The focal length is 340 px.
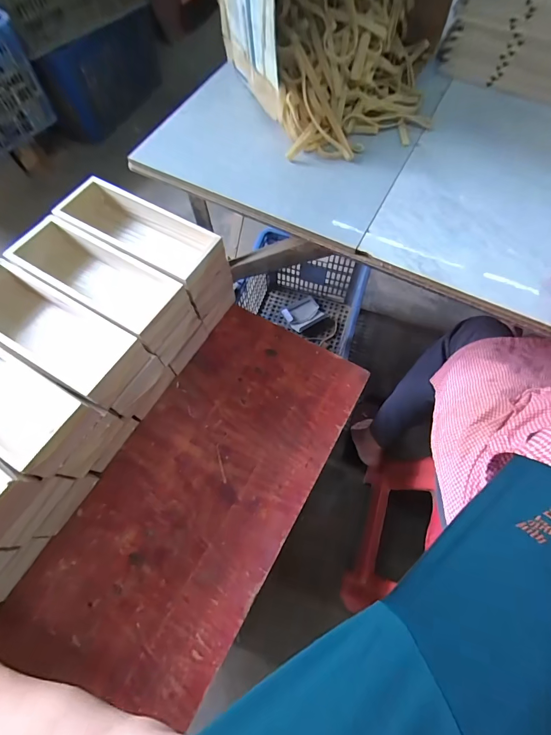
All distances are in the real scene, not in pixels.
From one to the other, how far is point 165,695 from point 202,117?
2.828 feet

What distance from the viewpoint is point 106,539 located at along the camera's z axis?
551 millimetres

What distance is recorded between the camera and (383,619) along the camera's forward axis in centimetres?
17.7

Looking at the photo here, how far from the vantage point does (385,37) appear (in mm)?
525

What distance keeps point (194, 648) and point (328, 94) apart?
851 millimetres

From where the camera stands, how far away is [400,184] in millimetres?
516

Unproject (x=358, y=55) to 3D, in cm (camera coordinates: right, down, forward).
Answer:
(12.7, -47.8, 52.1)

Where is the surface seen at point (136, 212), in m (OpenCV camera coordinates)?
(-0.251, -0.281, 0.623)

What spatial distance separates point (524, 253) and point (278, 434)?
1.510ft

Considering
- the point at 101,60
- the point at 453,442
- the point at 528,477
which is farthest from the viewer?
the point at 101,60

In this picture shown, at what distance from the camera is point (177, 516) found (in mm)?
565

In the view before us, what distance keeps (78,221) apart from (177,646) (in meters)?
0.673

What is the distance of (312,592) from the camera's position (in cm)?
89.3

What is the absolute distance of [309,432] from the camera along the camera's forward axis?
2.019 feet

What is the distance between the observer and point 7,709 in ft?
0.766

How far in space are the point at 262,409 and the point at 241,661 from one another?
0.582 metres

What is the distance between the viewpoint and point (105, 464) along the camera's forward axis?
592 millimetres

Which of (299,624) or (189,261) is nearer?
(189,261)

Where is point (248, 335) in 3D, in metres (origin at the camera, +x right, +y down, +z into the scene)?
(-0.055, -0.066, 0.704)

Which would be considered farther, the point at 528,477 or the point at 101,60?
the point at 101,60

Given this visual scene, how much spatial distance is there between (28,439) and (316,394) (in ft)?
1.444

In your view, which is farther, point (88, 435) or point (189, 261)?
point (189, 261)

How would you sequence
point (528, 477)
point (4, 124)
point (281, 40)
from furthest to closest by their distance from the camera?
point (4, 124), point (281, 40), point (528, 477)
